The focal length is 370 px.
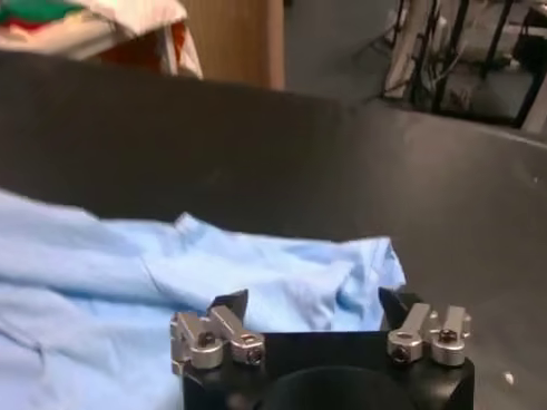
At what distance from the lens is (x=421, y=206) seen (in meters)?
0.387

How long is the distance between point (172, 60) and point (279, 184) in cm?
102.2

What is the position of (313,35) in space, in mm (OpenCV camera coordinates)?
(403, -1680, 3627)

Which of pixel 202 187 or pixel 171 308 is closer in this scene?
pixel 171 308

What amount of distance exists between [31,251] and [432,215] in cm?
37.5

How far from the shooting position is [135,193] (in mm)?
410

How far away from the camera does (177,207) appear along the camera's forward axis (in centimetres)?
39.1

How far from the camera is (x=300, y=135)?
50.3 cm

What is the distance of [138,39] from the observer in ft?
4.068

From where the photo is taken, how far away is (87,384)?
0.841ft

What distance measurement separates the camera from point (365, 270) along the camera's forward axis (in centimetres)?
28.8

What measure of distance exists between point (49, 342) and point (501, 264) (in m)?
0.378

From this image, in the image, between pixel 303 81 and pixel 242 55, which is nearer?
pixel 242 55

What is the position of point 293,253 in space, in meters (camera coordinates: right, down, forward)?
(0.018, 0.042, 0.315)

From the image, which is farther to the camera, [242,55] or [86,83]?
[242,55]

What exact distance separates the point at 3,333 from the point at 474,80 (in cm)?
324.0

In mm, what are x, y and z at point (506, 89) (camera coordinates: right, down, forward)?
(1762, -871, 2654)

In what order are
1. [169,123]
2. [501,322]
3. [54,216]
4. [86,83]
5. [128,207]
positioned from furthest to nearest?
[86,83] > [169,123] > [128,207] > [54,216] > [501,322]

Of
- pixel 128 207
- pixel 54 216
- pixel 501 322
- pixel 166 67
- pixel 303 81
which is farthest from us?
pixel 303 81

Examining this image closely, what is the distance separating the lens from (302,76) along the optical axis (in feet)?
9.296

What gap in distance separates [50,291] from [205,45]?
5.953ft

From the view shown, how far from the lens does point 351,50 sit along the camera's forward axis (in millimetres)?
3292

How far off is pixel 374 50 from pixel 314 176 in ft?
10.806
